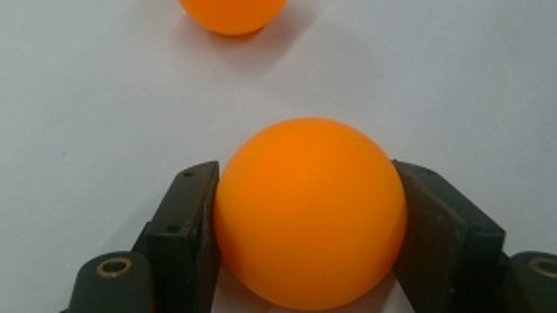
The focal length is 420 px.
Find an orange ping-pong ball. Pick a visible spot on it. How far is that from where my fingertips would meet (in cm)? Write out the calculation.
Where the fingertips would meet: at (297, 200), depth ~ 11.2 cm
Orange ping-pong ball: at (309, 197), depth ~ 7.7 cm
Ahead = object depth - fingertip depth = 7.7 - 11.2 = -3.5 cm
Right of the fingertips ~ -0.1 cm
Down from the fingertips ~ -0.1 cm
Distance = sqrt(ahead**2 + right**2 + down**2) = sqrt((-3.5)**2 + (-0.1)**2 + (-0.1)**2) = 3.5 cm
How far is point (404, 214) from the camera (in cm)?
8.6
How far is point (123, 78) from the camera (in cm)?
13.7
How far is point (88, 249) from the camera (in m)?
0.11
